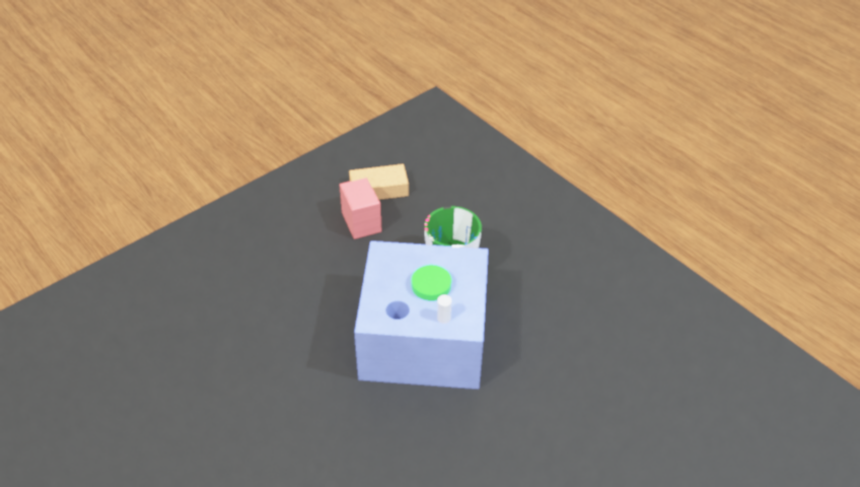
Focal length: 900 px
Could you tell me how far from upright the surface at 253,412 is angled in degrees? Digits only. 90
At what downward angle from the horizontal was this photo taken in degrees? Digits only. 47
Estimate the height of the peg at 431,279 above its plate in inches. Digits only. 0.3
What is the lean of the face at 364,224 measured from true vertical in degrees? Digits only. 0
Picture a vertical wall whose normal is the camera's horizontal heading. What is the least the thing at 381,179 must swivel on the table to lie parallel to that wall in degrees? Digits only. 11
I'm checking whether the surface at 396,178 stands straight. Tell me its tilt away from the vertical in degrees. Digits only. 90
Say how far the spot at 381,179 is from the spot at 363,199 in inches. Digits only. 2.5
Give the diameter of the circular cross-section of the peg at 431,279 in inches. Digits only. 1.4
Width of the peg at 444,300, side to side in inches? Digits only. 0.4
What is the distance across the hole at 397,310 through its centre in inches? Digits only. 0.8
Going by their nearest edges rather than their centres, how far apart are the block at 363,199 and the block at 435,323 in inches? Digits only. 2.8
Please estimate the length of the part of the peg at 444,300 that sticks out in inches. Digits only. 0.9
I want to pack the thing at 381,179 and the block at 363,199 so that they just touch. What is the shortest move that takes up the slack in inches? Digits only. 0.3
